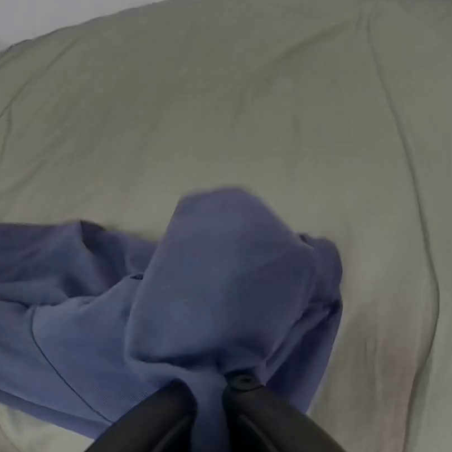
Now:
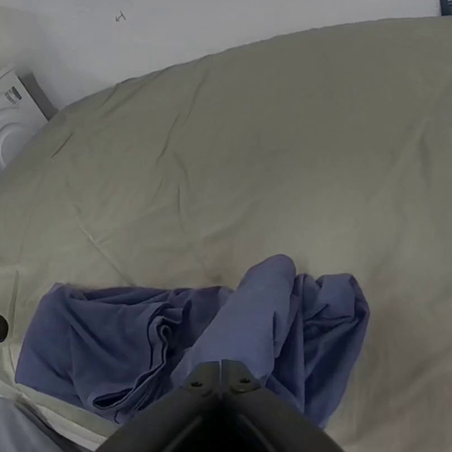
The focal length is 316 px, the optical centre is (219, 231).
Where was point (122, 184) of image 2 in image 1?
out of view
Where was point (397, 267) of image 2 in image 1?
[146, 234]
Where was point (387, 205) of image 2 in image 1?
[168, 162]
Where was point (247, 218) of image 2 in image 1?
[33, 178]
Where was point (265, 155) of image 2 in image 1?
[79, 113]
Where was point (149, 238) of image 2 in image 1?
out of view
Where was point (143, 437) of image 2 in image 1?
on the gripper
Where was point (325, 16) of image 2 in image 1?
out of view
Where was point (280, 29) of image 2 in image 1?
out of view
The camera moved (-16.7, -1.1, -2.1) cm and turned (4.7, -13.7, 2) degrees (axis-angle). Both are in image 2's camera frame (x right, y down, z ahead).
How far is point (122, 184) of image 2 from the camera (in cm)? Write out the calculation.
Match in image 1: out of view, so can't triangulate
Estimated depth ≈ 55.8 cm
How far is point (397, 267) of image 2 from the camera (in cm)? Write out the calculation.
Match in image 1: (146, 234)
Lens distortion: too large to triangulate
Estimated depth ≈ 27.2 cm
